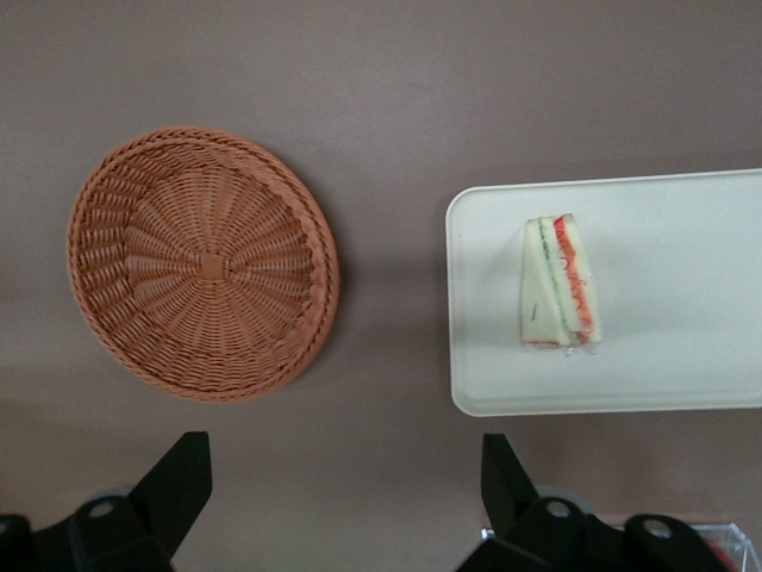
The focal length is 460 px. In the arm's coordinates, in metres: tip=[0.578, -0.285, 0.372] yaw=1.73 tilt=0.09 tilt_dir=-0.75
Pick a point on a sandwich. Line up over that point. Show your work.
Sandwich: at (560, 284)
Going straight down, the gripper lands at: (393, 268)
Error right in the image ≈ 0.166 m
Error up in the image ≈ -0.005 m
Image right, in the arm's axes = (cos(yaw), sin(yaw)) = (cos(1.73), sin(1.73)) = (-0.159, 0.987)
Image up, in the arm's axes = (-sin(yaw), cos(yaw)) = (-0.987, -0.159)
Move = error right × image right + error up × image up = 0.166 × (-0.159, 0.987) + (-0.005) × (-0.987, -0.159) = (-0.021, 0.165) m
Goal = tip + move = (0.578, -0.285) + (-0.021, 0.165) = (0.557, -0.120) m
Distance to move = √((-0.021)² + 0.165²) = 0.166 m
Lined up to begin with (within 0.02 m)? 0.166 ≥ 0.02, so no
